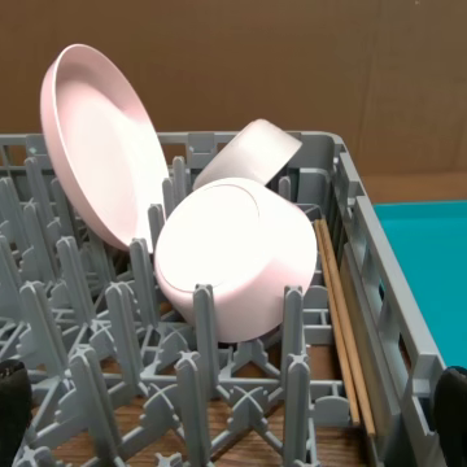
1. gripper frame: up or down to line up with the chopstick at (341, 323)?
It's down.
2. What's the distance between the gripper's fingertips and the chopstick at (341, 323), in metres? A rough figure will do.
0.23 m away.
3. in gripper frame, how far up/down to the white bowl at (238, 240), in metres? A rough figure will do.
It's 0.05 m down in the gripper's frame.
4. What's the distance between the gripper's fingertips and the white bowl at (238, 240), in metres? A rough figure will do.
0.17 m away.
